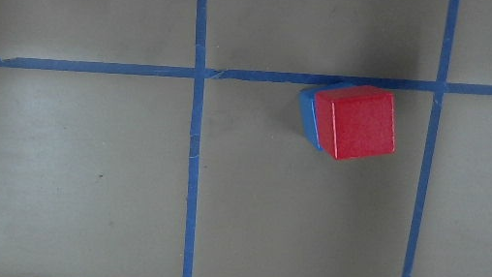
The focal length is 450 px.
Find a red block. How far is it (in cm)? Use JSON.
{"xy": [354, 115], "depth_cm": 34.9}
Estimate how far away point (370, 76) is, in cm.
44.0
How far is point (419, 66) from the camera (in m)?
0.438
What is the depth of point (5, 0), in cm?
41.6
